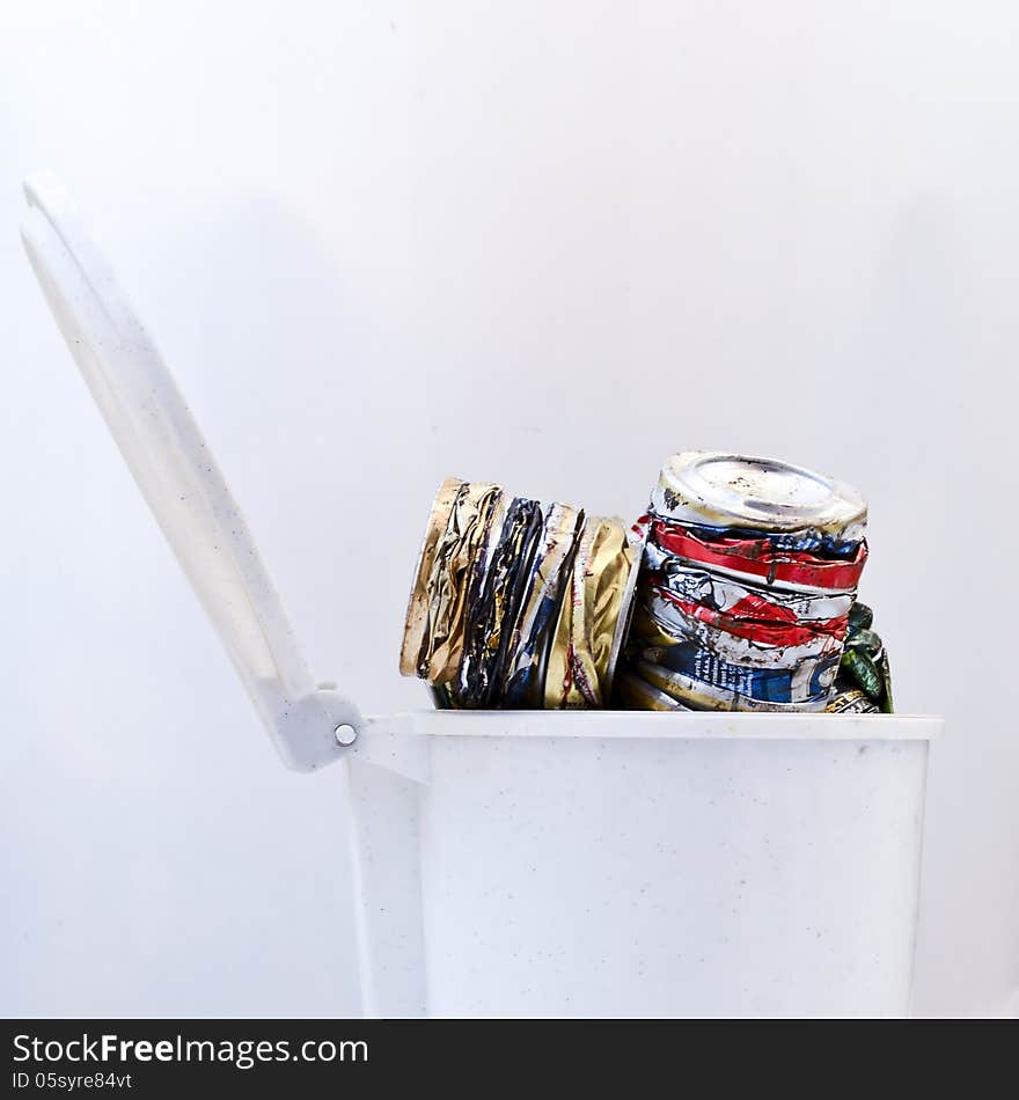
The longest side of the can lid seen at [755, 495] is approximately 7.3cm.
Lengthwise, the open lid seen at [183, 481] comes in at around 20.7cm.
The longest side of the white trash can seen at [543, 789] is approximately 39.3cm.
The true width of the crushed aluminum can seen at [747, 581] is 7.3cm.
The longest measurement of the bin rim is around 19.0cm.
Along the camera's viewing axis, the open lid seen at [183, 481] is 57.7cm out.
